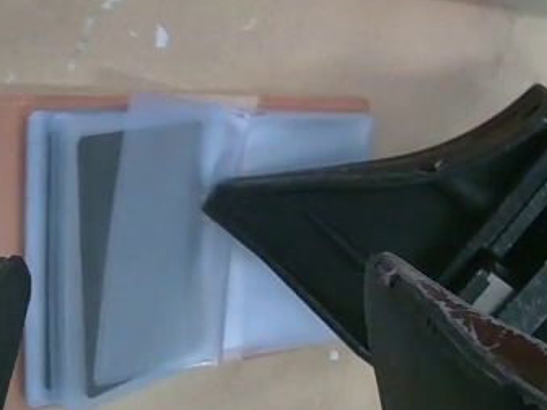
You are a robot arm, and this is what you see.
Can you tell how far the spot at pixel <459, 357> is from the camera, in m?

Close to 0.094 m.

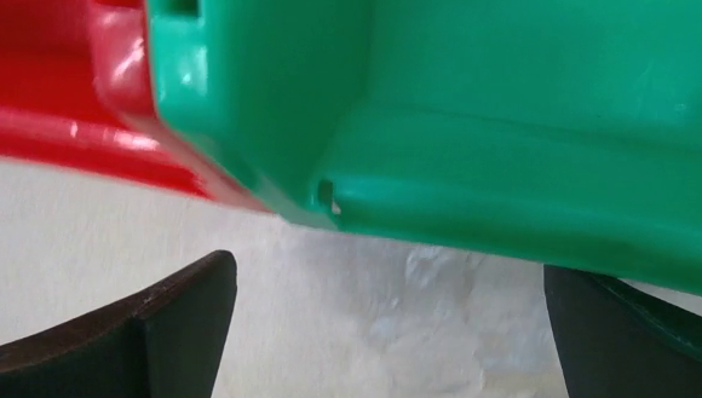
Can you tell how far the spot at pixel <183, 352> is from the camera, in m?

Close to 0.115 m.

